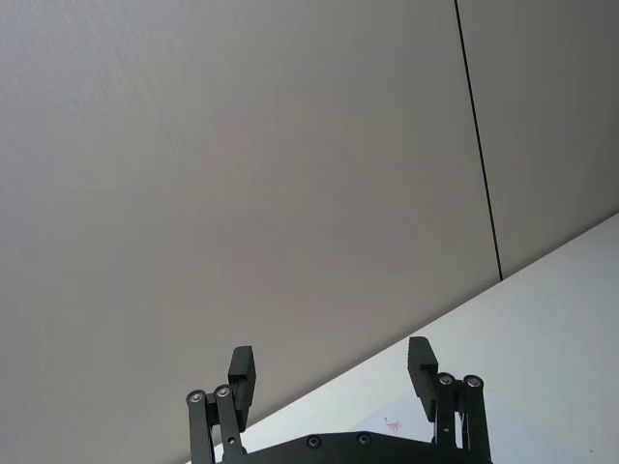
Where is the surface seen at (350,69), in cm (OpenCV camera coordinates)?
(4.2, -16.6, 40.1)

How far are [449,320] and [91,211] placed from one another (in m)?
0.414

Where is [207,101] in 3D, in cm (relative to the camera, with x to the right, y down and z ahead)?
(-9.5, -11.4, 34.7)

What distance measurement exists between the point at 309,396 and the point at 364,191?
0.233m

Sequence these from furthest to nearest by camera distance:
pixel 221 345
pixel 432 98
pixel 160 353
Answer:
1. pixel 432 98
2. pixel 221 345
3. pixel 160 353

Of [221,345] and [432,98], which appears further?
[432,98]

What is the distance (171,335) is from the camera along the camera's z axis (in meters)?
0.360

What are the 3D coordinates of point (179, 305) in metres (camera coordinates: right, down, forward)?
(-0.125, 0.076, 0.360)

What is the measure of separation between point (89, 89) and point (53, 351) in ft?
0.728

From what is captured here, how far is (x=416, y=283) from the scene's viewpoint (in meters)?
0.476

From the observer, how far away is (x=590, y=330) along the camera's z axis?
1.311ft

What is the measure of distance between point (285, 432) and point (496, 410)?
0.644 ft

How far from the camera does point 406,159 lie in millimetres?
445

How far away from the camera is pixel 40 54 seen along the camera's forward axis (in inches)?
11.48

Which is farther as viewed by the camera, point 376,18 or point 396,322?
point 396,322

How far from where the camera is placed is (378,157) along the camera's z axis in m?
0.429

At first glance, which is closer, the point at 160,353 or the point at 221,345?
the point at 160,353

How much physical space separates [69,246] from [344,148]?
0.905 ft

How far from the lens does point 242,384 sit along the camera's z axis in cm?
16.3

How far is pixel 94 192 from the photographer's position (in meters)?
0.319

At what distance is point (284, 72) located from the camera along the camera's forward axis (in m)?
0.372

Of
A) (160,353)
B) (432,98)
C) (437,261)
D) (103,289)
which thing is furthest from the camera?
(437,261)

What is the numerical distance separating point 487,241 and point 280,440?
361 millimetres
